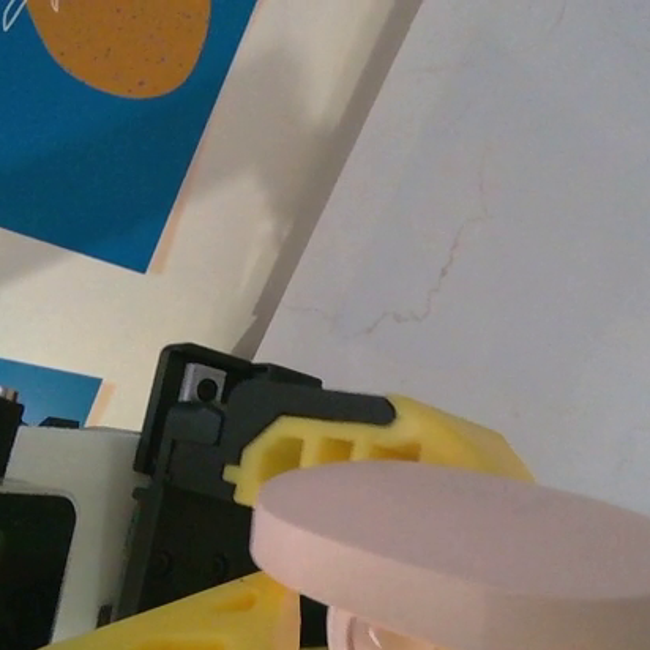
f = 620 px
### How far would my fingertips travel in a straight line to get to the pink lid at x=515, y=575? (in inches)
1.4 in in a straight line.

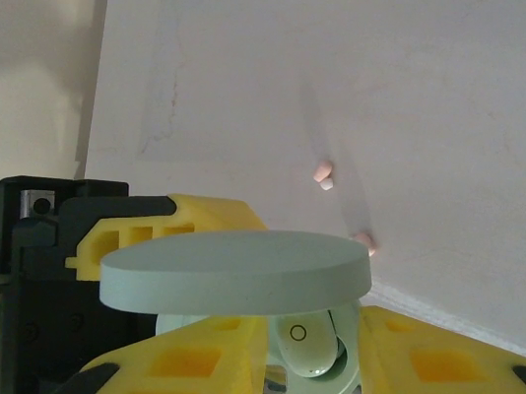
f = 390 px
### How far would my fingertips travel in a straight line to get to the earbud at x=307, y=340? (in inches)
0.3 in in a straight line.

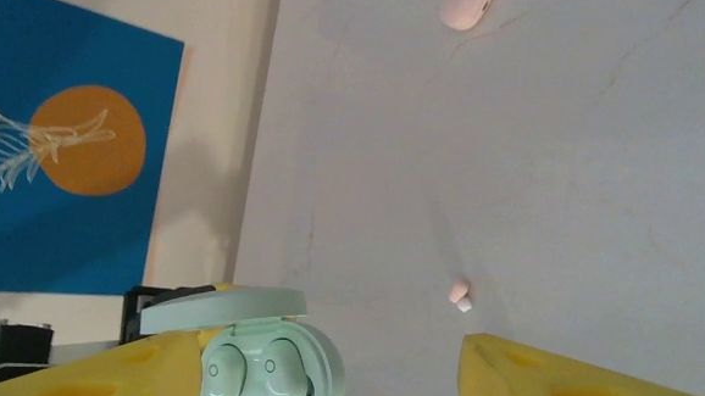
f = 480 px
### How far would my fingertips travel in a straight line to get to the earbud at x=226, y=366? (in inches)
3.4 in in a straight line.

